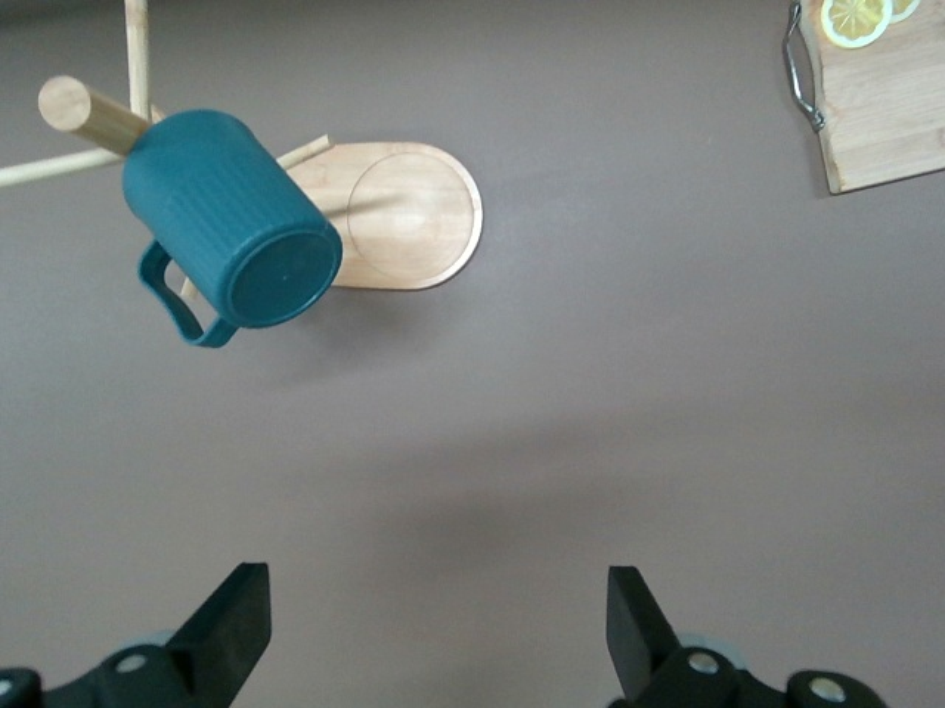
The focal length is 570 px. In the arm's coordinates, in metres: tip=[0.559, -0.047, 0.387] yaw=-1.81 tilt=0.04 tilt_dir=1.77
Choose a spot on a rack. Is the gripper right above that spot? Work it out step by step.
Rack: pixel (92, 115)
Where the gripper would land: (480, 383)
Gap right in the picture ≈ -0.172 m
Gap up in the picture ≈ 0.169 m
Picture right, in the arm's axes = (cos(yaw), sin(yaw)) = (cos(-1.81), sin(-1.81)) = (-0.237, -0.972)
Picture up, in the arm's axes = (-sin(yaw), cos(yaw)) = (0.972, -0.237)
Move = gap right * picture right + gap up * picture up = -0.172 * (-0.237, -0.972) + 0.169 * (0.972, -0.237) = (0.205, 0.127) m
Target = tip + move = (0.559, -0.047) + (0.205, 0.127) = (0.764, 0.080) m
Distance to move = sqrt(0.205^2 + 0.127^2) = 0.241 m
Lined up (within 0.02 m)? 0.241 >= 0.02, so no
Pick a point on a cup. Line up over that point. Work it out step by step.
Cup: pixel (236, 221)
Where the gripper would land: (480, 383)
Gap right in the picture ≈ -0.106 m
Gap up in the picture ≈ 0.118 m
Picture right, in the arm's axes = (cos(yaw), sin(yaw)) = (cos(-1.81), sin(-1.81)) = (-0.237, -0.972)
Picture up, in the arm's axes = (-sin(yaw), cos(yaw)) = (0.972, -0.237)
Move = gap right * picture right + gap up * picture up = -0.106 * (-0.237, -0.972) + 0.118 * (0.972, -0.237) = (0.140, 0.075) m
Target = tip + move = (0.559, -0.047) + (0.140, 0.075) = (0.699, 0.028) m
Distance to move = sqrt(0.140^2 + 0.075^2) = 0.159 m
Lined up to begin with (within 0.02 m)? 0.159 >= 0.02, so no
